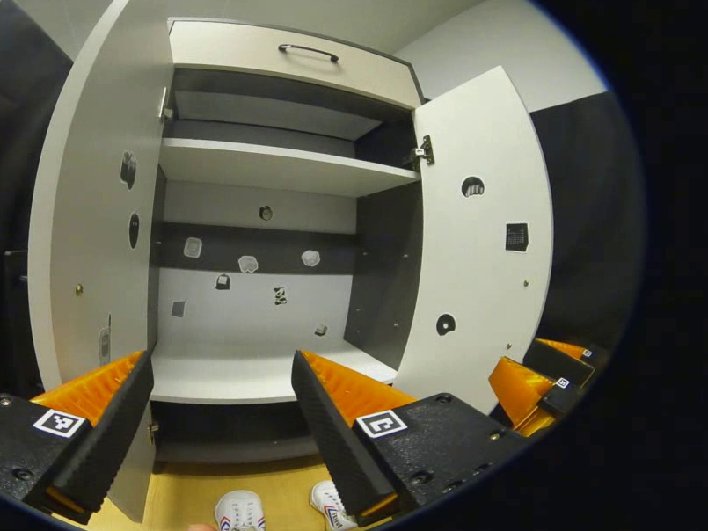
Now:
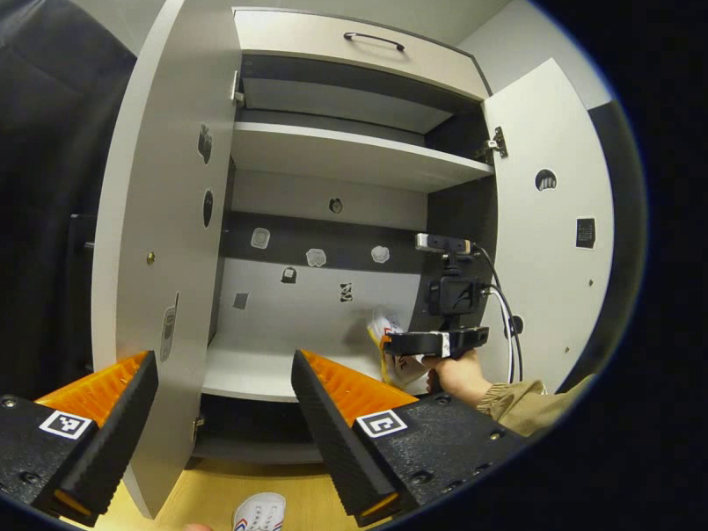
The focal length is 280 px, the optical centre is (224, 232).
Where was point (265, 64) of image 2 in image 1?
[197, 77]
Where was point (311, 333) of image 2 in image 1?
[249, 337]
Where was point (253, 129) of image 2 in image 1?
[181, 145]
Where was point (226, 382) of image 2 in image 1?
[174, 389]
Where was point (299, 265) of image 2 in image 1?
[232, 272]
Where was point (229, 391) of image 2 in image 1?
[179, 397]
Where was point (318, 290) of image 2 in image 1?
[253, 295]
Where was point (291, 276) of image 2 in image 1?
[225, 283]
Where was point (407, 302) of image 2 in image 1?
[341, 303]
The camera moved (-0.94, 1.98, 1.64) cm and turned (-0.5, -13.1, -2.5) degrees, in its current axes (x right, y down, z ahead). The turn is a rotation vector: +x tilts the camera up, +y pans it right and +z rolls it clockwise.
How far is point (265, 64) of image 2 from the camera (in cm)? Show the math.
Match in image 1: (197, 77)
Lens distortion: too large to triangulate
Estimated depth ≈ 41.9 cm
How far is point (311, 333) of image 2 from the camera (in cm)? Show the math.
Match in image 1: (249, 337)
Lens distortion: too large to triangulate
Estimated depth ≈ 62.1 cm
